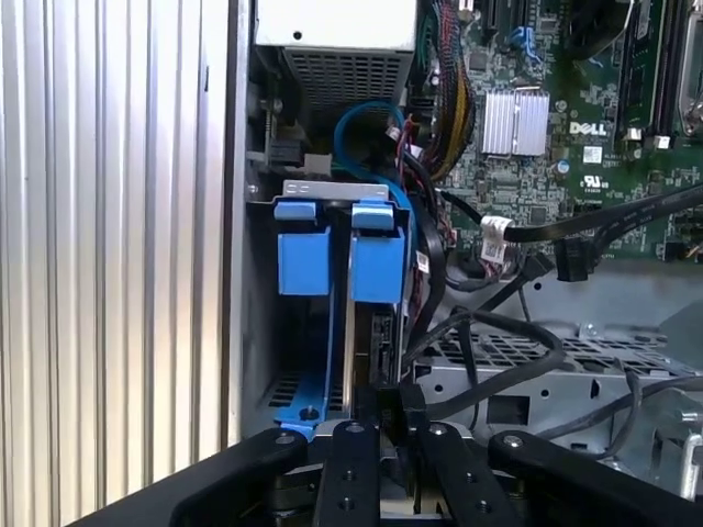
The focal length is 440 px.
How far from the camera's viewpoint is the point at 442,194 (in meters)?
0.310

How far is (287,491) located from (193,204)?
280 mm

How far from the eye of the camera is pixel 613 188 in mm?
314

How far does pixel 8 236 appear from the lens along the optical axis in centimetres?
34.3

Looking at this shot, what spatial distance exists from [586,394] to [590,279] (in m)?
0.118

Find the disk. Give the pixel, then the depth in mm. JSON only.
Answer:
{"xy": [363, 264], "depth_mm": 176}

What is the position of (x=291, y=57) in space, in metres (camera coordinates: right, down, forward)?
(-0.025, -0.086, 0.177)

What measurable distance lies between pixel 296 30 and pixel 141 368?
0.969 ft

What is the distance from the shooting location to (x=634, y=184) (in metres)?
0.313

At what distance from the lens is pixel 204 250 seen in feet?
1.121

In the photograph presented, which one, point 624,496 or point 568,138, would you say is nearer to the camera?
point 624,496

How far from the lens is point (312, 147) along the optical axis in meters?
0.266

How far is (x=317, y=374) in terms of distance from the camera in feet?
0.926

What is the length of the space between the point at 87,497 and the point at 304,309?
250 millimetres

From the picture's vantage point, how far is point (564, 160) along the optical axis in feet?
1.013

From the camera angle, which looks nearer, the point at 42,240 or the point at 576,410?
the point at 576,410

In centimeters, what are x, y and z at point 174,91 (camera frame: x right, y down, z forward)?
(-13.7, -13.6, 33.1)

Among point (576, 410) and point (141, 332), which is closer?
point (576, 410)
